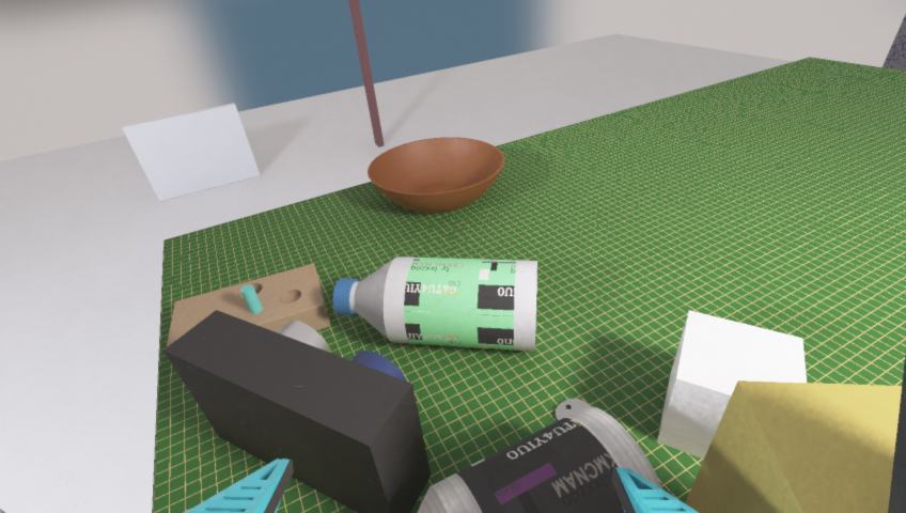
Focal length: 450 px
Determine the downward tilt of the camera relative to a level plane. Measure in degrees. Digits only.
35

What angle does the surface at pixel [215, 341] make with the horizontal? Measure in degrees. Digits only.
0

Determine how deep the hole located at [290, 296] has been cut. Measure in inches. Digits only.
0.3

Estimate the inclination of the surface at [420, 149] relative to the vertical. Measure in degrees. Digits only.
28

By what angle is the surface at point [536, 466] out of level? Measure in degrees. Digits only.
9

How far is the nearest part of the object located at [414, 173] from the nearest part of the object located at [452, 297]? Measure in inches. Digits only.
4.7

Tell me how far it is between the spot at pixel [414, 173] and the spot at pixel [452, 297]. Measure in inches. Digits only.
12.6

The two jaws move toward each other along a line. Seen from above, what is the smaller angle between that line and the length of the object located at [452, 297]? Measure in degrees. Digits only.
8

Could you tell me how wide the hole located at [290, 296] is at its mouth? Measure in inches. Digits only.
0.7

